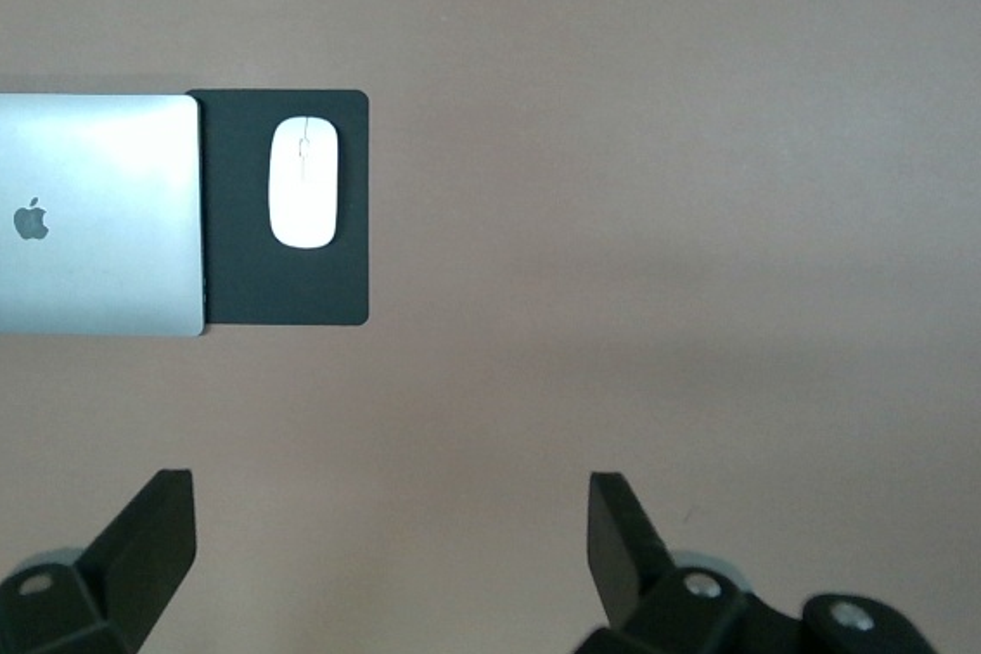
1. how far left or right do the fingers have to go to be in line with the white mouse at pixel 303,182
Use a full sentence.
Laterally, the white mouse at pixel 303,182 lies away from the gripper tips by 10.1 centimeters to the left.
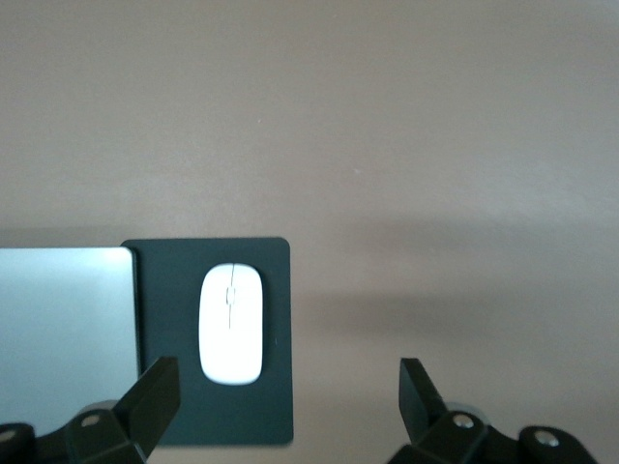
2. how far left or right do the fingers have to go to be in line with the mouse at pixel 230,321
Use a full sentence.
Laterally, the mouse at pixel 230,321 lies away from the gripper tips by 6.5 centimeters to the left.
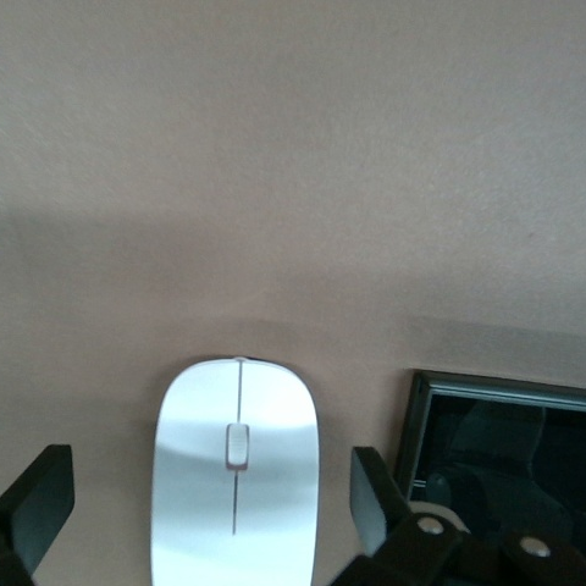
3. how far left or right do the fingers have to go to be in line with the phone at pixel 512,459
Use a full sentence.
Laterally, the phone at pixel 512,459 lies away from the gripper tips by 10.7 centimeters to the right.
